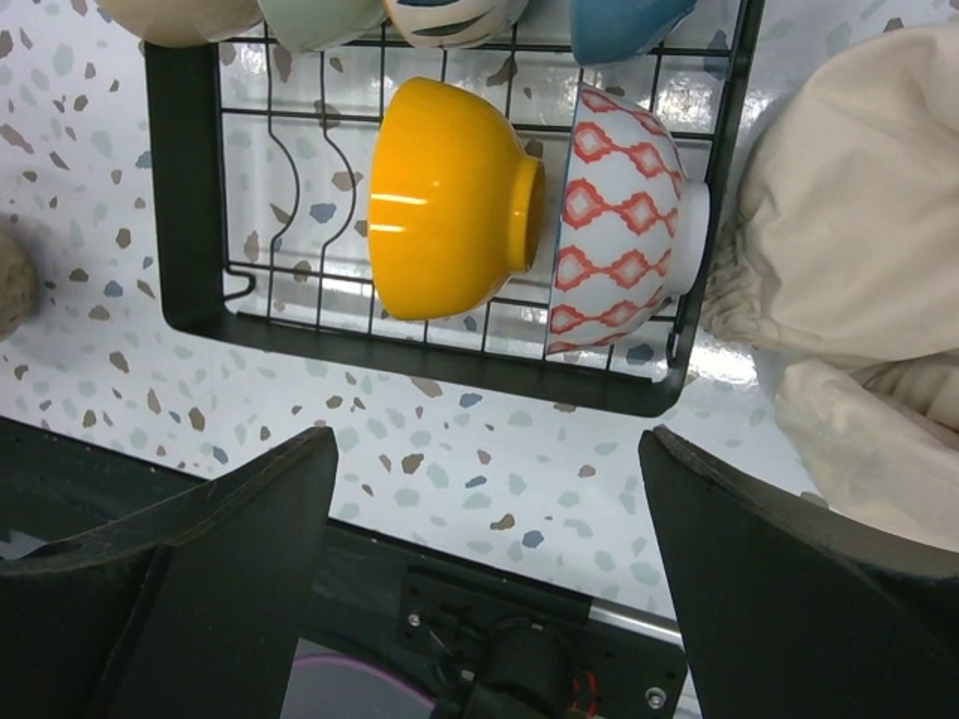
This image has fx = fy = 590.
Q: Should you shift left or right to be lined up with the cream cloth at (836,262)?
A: Confirmed: right.
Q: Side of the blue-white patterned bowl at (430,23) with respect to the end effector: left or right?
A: Going by the photo, left.
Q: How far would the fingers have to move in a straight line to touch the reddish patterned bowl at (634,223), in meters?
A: 0.107 meters away.
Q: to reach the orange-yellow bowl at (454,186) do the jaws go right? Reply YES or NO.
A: NO
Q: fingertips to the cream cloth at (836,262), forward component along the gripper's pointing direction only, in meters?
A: 0.105 meters from the fingertips.
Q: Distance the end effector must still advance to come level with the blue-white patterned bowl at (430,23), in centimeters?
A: Around 17.6 centimeters to go.
